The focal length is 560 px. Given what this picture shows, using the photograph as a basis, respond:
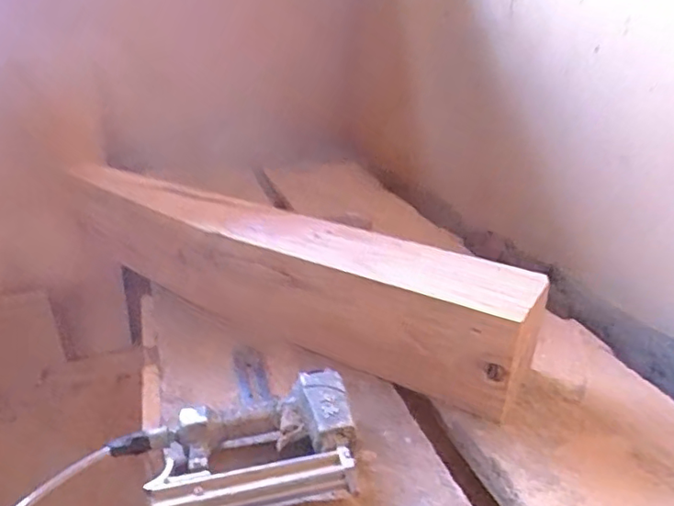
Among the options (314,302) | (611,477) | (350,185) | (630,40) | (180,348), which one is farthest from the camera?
(350,185)

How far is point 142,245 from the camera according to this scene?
1059 millimetres

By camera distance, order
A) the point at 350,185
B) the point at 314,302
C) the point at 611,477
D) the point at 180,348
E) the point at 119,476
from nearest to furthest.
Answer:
the point at 611,477 < the point at 314,302 < the point at 180,348 < the point at 119,476 < the point at 350,185

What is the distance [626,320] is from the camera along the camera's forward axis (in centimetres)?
100.3

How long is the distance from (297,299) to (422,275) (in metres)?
0.188

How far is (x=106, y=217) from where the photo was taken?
1.128m

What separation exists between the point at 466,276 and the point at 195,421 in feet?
1.326

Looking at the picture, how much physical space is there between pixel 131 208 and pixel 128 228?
4.7 centimetres

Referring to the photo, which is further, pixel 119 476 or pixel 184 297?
pixel 119 476

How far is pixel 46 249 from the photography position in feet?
6.415

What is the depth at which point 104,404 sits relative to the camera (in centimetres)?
191.5

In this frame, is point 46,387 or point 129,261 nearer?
point 129,261

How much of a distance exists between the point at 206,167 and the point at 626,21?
4.849ft

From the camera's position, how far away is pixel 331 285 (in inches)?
31.48

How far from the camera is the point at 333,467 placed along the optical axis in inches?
22.85

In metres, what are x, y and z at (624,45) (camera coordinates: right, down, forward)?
(0.519, -0.373, 1.053)

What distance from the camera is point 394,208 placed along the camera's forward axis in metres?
1.612

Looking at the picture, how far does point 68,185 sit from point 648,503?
120.4 centimetres

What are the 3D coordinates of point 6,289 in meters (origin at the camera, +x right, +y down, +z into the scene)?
(-1.165, 0.131, 1.930)

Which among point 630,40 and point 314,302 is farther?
point 630,40

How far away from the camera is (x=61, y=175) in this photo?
1.255 m

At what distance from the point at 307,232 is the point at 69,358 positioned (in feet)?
4.610

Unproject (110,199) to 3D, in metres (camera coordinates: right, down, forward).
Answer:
(-0.452, -0.105, 1.107)
